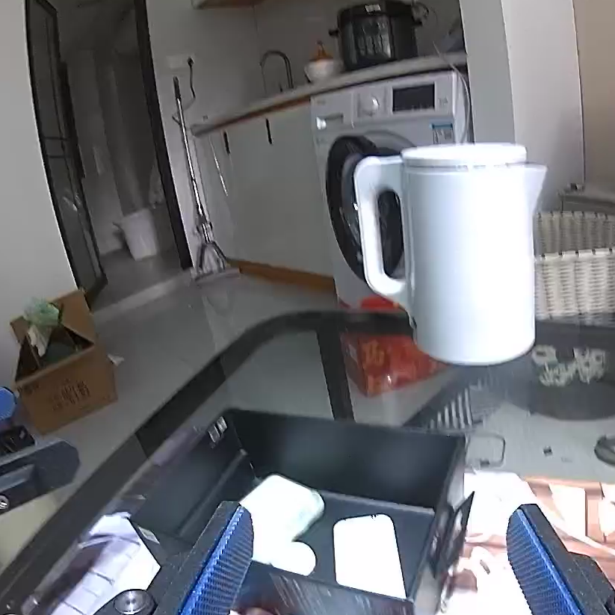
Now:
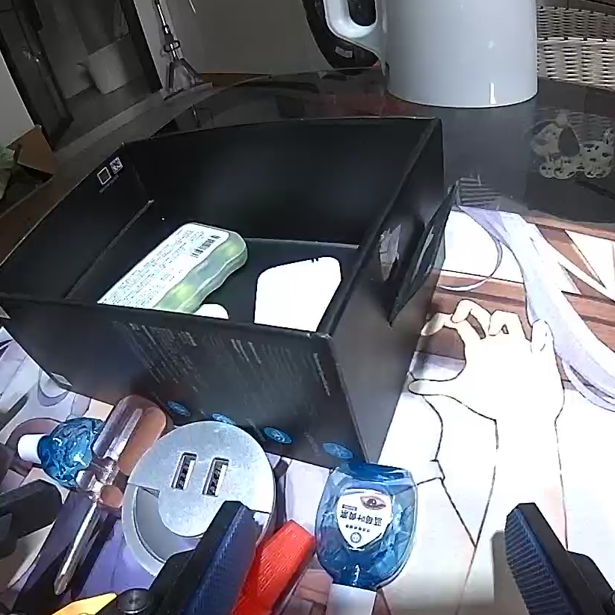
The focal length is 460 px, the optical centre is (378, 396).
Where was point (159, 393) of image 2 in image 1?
[280, 610]
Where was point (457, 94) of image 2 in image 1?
[471, 353]
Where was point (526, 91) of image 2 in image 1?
[526, 341]
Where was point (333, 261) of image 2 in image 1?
[387, 518]
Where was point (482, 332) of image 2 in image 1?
[488, 569]
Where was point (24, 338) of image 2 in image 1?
[164, 555]
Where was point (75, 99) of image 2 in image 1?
[108, 258]
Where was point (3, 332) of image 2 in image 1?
[103, 525]
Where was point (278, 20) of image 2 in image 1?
[303, 217]
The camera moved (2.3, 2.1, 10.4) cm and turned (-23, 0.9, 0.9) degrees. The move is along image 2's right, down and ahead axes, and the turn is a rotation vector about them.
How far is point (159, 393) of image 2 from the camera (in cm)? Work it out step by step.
Match in image 1: (280, 610)
Lens distortion: too large to triangulate
Depth ≈ 14.9 cm
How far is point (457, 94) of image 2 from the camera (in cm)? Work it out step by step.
Match in image 1: (471, 353)
Lens distortion: too large to triangulate
Depth ≈ 32.0 cm
